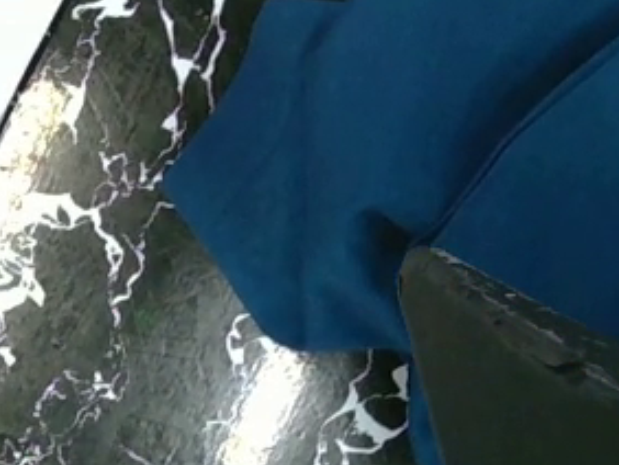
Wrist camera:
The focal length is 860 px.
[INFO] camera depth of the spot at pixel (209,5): 304 millimeters
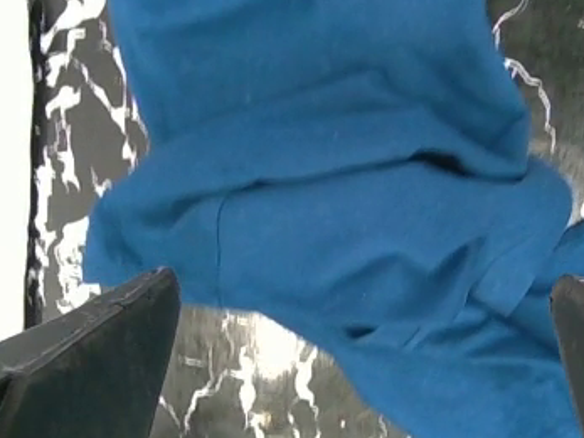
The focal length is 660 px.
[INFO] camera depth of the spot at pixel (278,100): 352 millimeters
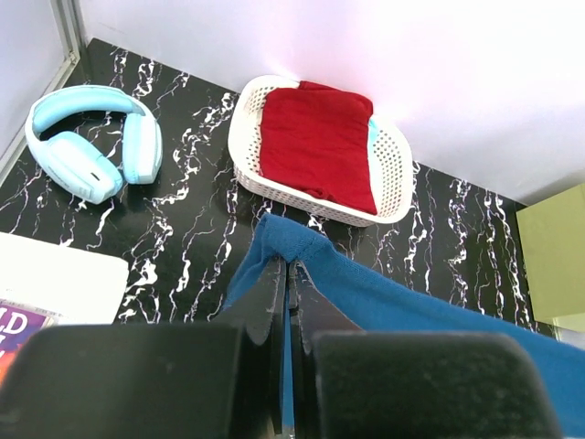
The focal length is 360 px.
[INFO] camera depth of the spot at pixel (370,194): 698 millimeters
